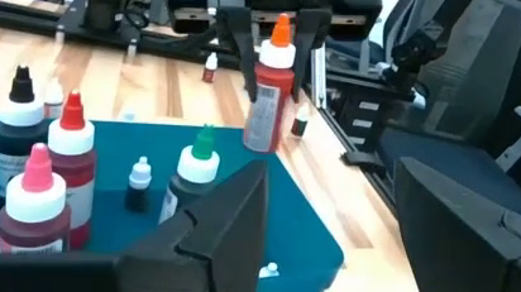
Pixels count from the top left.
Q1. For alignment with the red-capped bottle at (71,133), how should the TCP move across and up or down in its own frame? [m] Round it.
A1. Left by 0.16 metres / down by 0.05 metres.

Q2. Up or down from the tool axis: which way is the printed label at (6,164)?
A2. Down.

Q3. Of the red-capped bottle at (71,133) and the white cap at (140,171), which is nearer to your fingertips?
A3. The red-capped bottle.

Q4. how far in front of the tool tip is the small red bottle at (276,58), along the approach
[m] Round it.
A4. 0.22 metres.

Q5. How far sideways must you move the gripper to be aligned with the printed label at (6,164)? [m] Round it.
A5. Left by 0.22 metres.

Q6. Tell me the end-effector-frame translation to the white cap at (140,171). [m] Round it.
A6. Left by 0.15 metres / down by 0.12 metres / forward by 0.22 metres.

